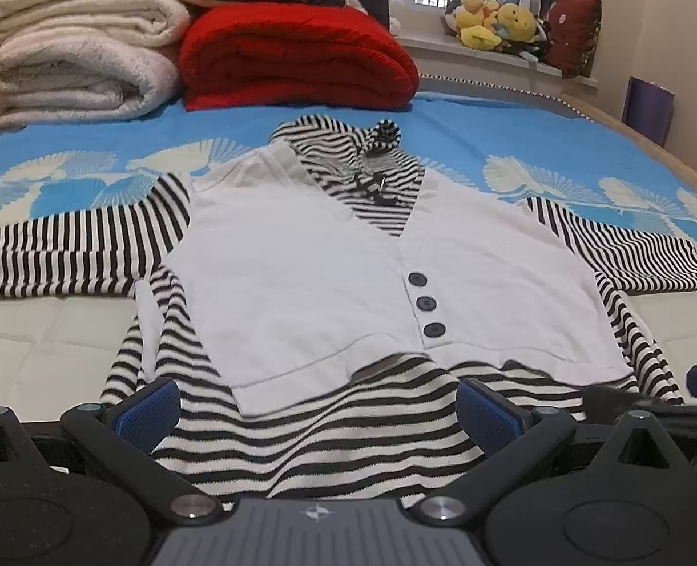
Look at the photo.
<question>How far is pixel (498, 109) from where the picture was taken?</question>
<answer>Looks like 116.1 cm.</answer>
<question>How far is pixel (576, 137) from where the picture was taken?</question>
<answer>Looks like 105.8 cm.</answer>
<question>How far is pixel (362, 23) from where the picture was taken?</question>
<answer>Looks like 89.2 cm.</answer>
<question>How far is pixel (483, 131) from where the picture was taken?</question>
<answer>Looks like 94.9 cm.</answer>
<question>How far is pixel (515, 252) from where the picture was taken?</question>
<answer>Looks like 50.9 cm.</answer>
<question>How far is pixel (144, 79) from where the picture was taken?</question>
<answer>Looks like 78.4 cm.</answer>
